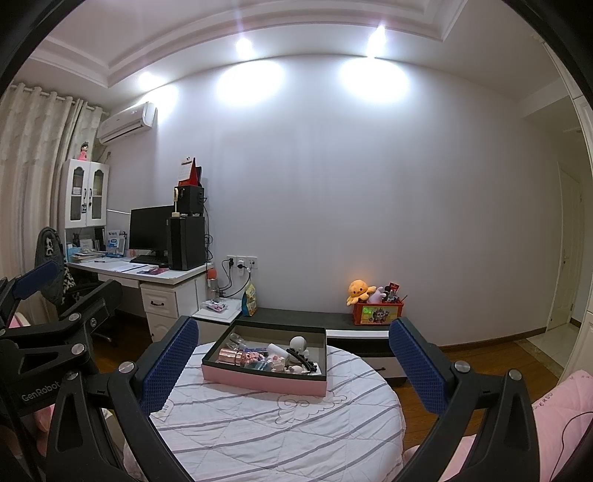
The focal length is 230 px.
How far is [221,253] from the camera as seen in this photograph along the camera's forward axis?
1.706 meters

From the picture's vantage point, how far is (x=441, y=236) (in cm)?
146.3

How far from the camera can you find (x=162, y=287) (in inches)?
48.02

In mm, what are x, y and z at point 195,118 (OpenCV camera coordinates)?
(-845, -1188, 1620)

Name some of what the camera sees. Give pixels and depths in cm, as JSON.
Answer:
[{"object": "round quilted bench", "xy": [266, 426], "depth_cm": 32.5}, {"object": "shallow pink-sided tray", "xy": [259, 378], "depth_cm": 42.5}]

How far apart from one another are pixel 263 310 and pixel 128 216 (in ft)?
5.331

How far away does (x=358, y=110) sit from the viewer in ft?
4.741

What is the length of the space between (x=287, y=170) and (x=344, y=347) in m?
1.253

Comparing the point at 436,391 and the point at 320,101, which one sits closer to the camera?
the point at 436,391

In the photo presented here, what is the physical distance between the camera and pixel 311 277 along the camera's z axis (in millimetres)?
1635

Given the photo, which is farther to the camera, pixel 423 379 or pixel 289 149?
pixel 289 149

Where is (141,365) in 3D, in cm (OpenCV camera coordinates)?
(-6.1, 4.5, 6.9)

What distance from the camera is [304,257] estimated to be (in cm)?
162.3

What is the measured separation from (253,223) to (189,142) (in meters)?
0.945

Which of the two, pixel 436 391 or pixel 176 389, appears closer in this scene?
pixel 436 391

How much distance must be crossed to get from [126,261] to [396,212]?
87.52 inches

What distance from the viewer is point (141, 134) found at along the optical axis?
171.4 cm

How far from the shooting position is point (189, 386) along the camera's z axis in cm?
40.7
